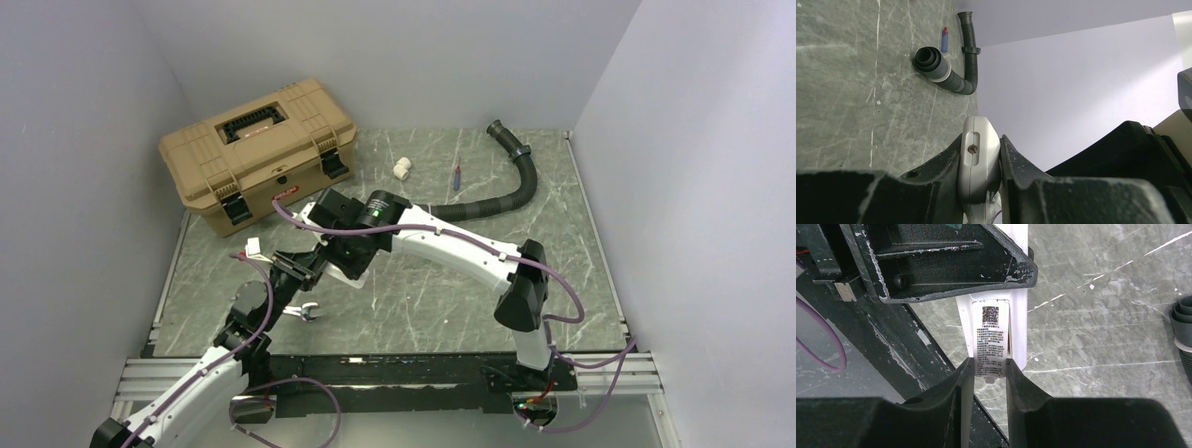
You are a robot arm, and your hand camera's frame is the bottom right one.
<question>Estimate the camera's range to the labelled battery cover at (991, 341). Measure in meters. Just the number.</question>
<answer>0.139</answer>
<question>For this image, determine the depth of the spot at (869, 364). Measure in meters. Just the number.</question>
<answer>0.357</answer>
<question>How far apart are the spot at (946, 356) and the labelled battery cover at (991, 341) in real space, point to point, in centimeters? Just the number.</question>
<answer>23.1</answer>
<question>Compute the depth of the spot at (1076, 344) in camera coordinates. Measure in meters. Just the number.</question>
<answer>0.334</answer>
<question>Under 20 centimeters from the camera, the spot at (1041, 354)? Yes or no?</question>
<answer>No</answer>
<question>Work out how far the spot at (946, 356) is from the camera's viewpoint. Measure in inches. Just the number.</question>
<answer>13.8</answer>
